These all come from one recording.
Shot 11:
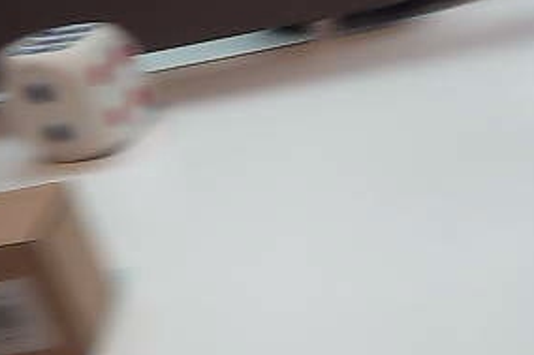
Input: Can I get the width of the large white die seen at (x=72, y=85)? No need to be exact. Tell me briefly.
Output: Maybe 11 cm.
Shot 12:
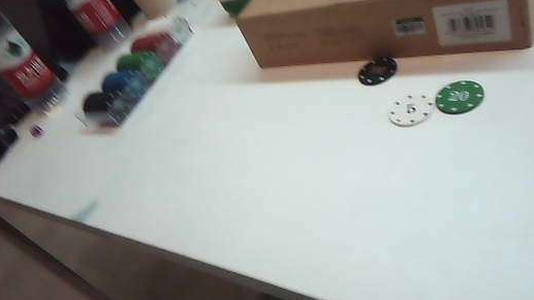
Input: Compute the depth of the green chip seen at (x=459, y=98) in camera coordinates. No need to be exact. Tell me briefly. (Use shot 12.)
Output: Roughly 39 cm.
